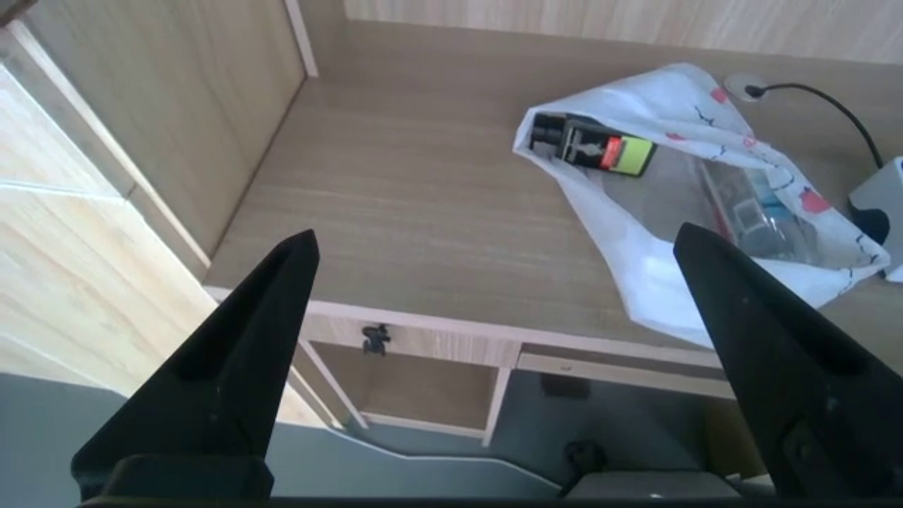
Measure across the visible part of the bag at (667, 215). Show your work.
Actual size ≈ 18.6 cm
Edges: (605, 259), (769, 145)
Apparent size = √((769 − 605)² + (259 − 145)²) = 200 px
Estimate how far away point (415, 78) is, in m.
0.590
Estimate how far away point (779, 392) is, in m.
0.088
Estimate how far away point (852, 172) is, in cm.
51.1
